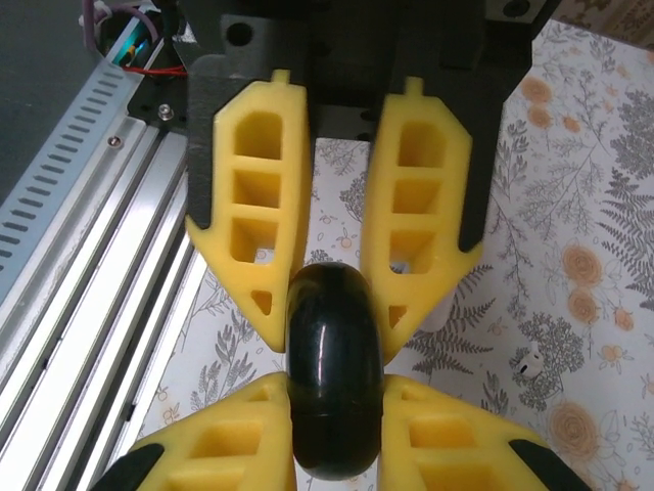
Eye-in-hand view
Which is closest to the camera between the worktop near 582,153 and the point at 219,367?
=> the point at 219,367
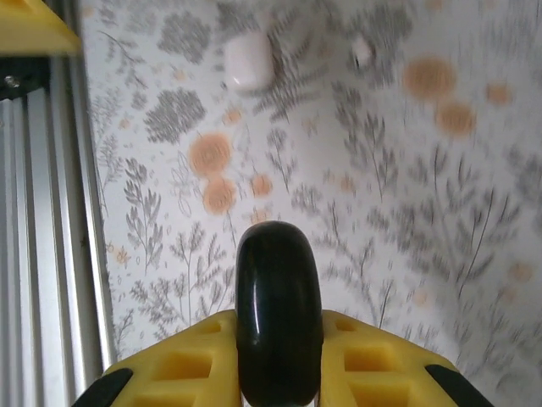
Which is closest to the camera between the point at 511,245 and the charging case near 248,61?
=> the point at 511,245
